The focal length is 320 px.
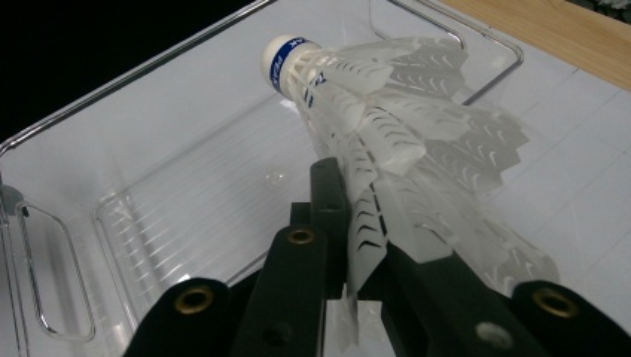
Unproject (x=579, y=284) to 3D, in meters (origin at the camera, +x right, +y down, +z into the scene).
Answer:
(0.143, 0.058, 0.174)

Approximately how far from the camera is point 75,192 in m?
0.261

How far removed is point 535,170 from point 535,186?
0.042 ft

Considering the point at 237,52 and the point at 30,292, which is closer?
the point at 30,292

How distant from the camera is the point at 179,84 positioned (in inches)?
12.21

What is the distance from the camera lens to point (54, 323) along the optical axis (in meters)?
0.208

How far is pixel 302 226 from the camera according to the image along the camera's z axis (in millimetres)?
76

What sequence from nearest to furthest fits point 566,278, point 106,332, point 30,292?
point 566,278
point 106,332
point 30,292

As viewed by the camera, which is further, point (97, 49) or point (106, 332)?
point (97, 49)

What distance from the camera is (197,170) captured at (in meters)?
0.252

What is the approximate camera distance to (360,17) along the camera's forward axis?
0.321m

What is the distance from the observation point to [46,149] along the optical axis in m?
0.291

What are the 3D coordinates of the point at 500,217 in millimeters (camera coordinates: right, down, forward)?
(115, 24, 198)

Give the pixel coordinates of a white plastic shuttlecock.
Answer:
[372,104]

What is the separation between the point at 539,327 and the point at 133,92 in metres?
0.355

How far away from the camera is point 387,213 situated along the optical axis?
7.9 centimetres

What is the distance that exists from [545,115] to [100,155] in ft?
1.168

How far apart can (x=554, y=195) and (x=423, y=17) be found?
202mm
